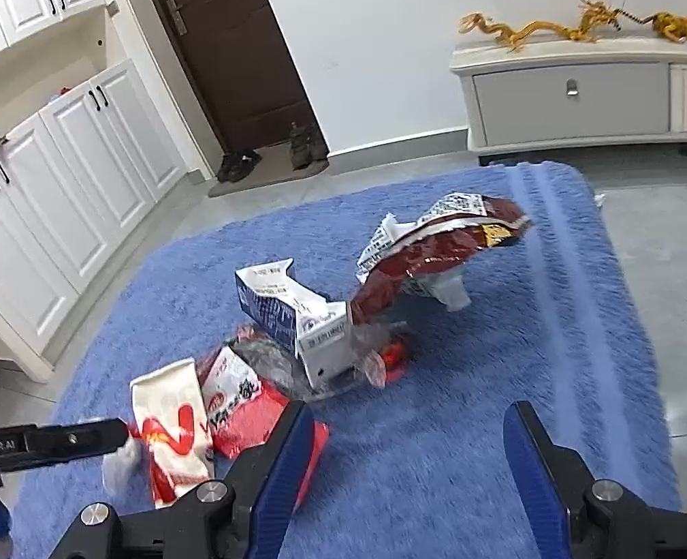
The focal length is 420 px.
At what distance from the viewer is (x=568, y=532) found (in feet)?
0.199

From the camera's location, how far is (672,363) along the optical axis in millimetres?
600

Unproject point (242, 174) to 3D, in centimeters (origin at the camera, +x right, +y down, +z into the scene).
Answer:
(-55.6, -56.6, 218.4)

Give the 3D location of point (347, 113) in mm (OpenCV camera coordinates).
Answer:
(0, -645, 1548)

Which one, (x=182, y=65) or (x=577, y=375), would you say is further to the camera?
(x=182, y=65)

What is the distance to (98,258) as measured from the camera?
1.832 metres

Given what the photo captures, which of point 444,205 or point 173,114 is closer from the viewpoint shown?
point 444,205

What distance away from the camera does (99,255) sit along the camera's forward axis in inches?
72.42

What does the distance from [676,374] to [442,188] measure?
1.963 ft

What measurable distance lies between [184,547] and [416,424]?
0.193m

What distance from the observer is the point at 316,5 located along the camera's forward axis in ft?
4.154

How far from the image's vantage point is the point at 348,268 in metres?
0.377

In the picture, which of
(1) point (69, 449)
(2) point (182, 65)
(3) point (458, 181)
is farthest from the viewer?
(2) point (182, 65)

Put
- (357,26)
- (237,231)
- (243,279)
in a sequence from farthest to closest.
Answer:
(357,26) > (237,231) > (243,279)

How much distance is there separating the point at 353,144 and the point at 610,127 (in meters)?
0.981

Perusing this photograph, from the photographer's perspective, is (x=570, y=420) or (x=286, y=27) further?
(x=286, y=27)

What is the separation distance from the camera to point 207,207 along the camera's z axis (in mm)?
2099

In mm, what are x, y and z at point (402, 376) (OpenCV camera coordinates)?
(38, 63, 266)

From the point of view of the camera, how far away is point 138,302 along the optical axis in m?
0.508

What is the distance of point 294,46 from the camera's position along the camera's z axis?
4.606 ft

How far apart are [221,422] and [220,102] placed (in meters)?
2.443

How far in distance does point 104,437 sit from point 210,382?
0.355 feet

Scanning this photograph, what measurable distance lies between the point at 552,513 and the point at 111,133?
2389 mm
